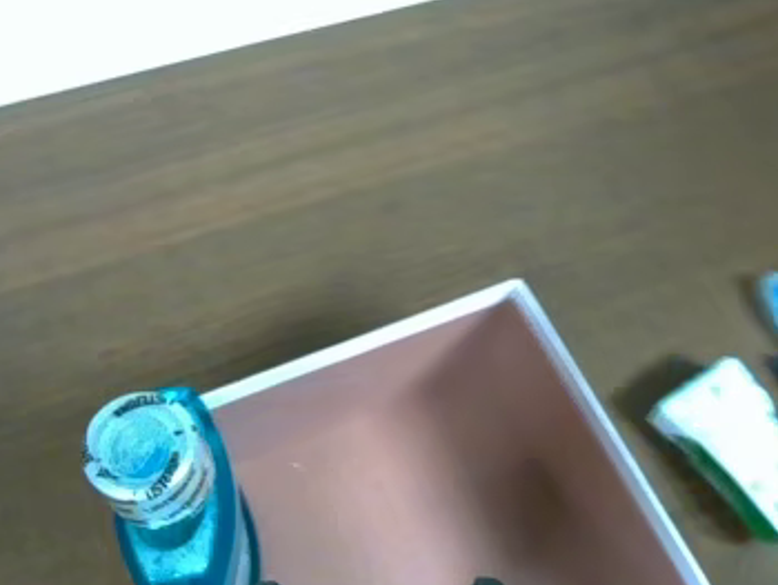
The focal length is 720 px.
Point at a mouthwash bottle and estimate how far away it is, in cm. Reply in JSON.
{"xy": [156, 461], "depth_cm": 19.6}
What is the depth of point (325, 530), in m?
0.365
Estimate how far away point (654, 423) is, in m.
0.387
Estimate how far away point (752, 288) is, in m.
0.441
